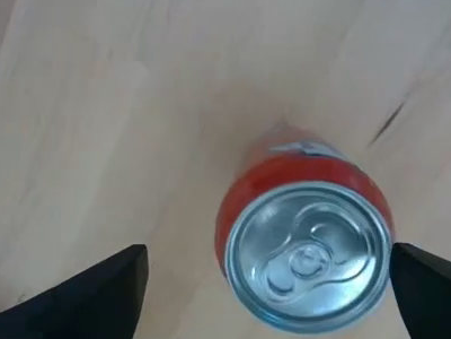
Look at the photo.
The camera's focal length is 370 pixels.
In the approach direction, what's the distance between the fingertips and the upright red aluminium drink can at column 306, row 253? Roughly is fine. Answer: ~7 millimetres
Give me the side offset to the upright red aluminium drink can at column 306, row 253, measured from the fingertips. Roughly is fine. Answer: Right 15 millimetres
